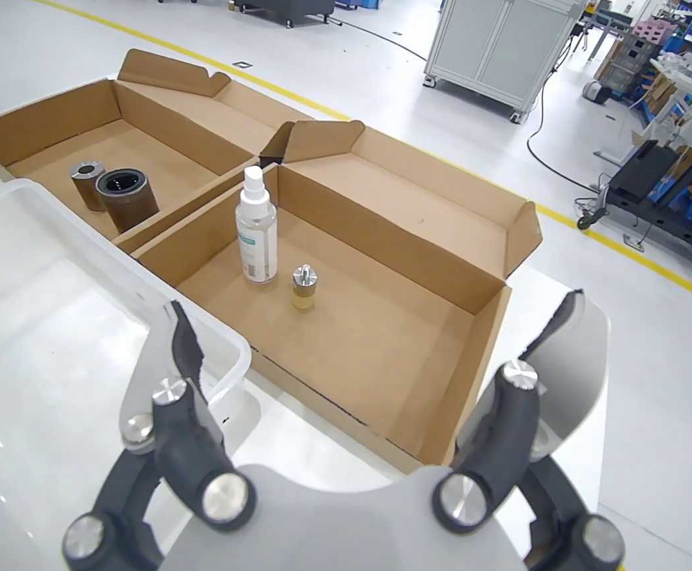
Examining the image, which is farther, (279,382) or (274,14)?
(274,14)

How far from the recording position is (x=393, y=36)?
3.277 meters

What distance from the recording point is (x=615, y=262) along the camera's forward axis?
4.944 feet

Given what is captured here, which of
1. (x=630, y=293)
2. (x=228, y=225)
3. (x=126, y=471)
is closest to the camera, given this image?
(x=126, y=471)

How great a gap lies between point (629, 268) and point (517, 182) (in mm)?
752

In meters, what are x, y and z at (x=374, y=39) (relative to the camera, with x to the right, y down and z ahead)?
(0.276, -2.530, 3.116)

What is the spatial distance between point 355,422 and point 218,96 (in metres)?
0.693

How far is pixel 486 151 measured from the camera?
1.983 metres

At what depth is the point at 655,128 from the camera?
195.3cm

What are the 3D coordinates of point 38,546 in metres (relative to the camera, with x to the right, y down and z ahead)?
(-0.226, 0.192, 0.216)

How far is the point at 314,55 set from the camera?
8.403 feet

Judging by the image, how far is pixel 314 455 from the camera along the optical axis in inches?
11.16

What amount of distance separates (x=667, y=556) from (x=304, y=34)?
3.987 m

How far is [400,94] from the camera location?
7.587 feet

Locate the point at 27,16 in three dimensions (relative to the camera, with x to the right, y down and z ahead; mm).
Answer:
(-2619, -2196, 2321)

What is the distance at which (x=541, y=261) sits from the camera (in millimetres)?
1416

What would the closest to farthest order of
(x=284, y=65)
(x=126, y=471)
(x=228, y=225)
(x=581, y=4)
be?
(x=126, y=471) < (x=228, y=225) < (x=581, y=4) < (x=284, y=65)

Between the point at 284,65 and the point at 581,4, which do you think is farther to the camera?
the point at 284,65

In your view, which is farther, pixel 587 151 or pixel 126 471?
pixel 587 151

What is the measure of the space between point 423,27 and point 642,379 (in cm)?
445.1

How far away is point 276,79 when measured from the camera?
2.139 meters

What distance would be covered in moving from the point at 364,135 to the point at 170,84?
1.192 feet

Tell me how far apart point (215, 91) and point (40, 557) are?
29.16 inches
